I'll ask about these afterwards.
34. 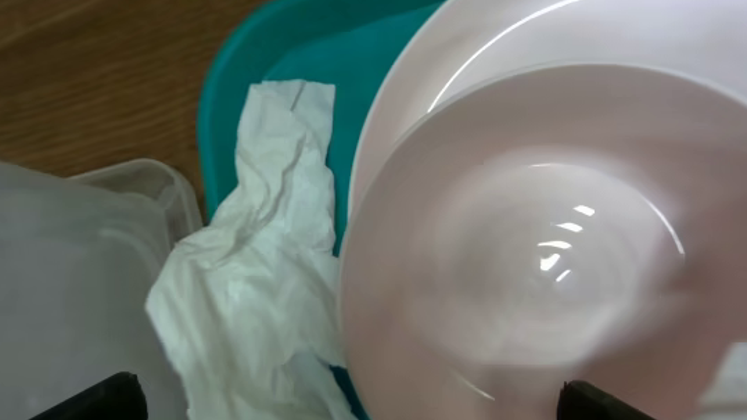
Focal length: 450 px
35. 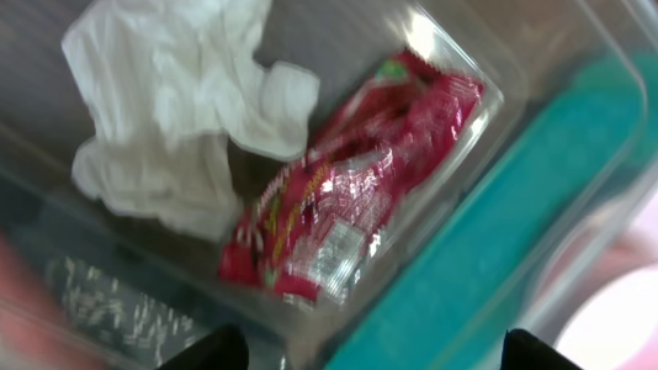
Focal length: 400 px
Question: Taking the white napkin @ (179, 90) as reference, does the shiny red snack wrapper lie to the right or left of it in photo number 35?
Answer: Right

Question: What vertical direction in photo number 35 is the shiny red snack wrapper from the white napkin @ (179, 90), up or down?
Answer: Down

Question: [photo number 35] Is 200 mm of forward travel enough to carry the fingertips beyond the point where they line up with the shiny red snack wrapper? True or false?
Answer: True

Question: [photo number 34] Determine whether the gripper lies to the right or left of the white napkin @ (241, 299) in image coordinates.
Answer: Right

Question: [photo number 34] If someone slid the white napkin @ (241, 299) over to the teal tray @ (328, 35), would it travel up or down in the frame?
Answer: Up

